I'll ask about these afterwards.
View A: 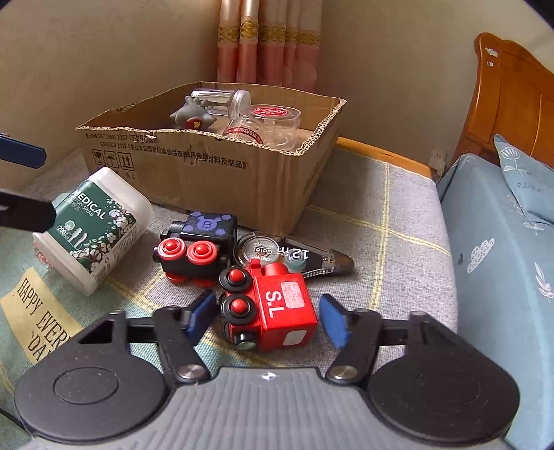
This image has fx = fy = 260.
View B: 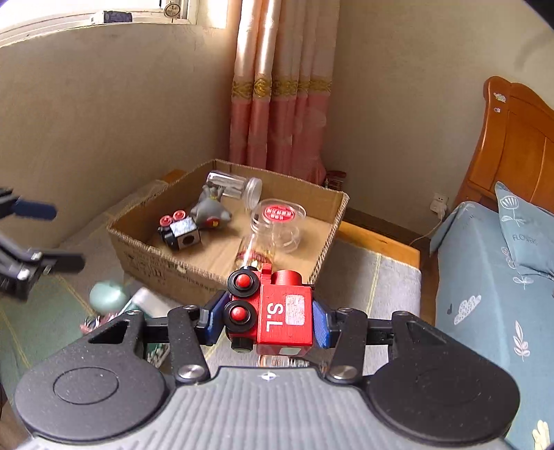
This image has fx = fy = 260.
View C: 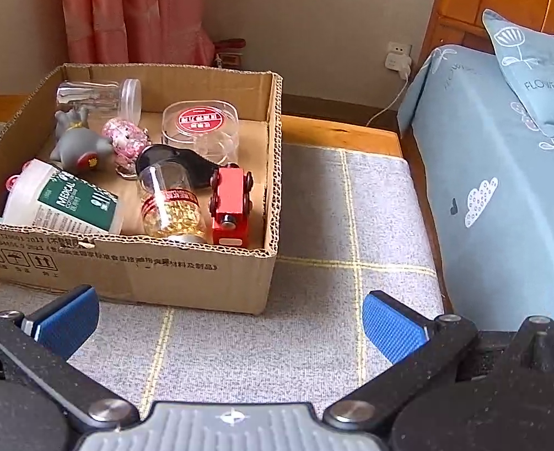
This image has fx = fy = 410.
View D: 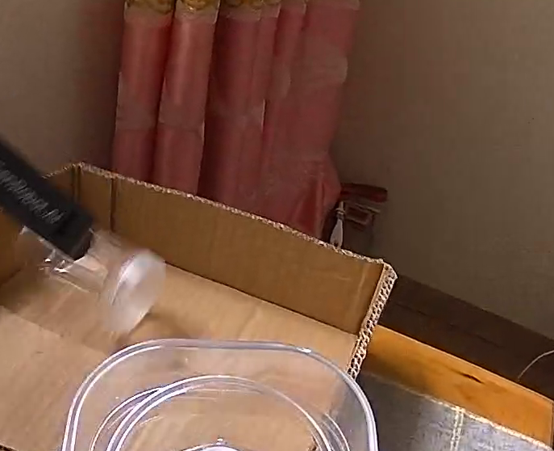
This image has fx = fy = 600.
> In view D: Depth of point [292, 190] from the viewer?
About 107.5 centimeters.
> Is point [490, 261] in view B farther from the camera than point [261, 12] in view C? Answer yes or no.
No.
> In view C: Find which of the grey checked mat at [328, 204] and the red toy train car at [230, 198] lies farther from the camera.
The grey checked mat.
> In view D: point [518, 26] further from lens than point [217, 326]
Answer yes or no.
Yes.
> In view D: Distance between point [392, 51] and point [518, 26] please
About 27.6 centimeters.
